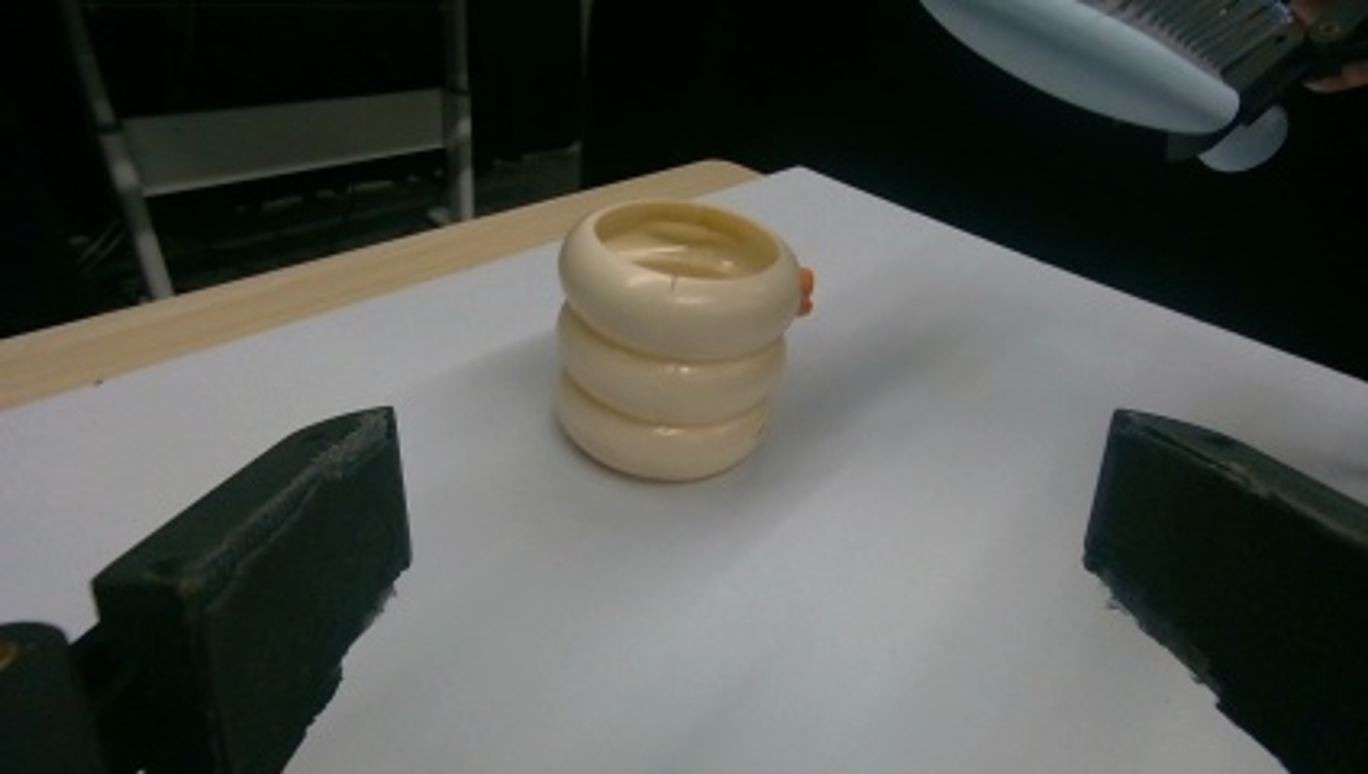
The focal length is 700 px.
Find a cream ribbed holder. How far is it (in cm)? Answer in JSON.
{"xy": [685, 282], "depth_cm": 26.2}
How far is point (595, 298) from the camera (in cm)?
26.9
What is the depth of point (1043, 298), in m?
0.554
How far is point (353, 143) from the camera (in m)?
1.616
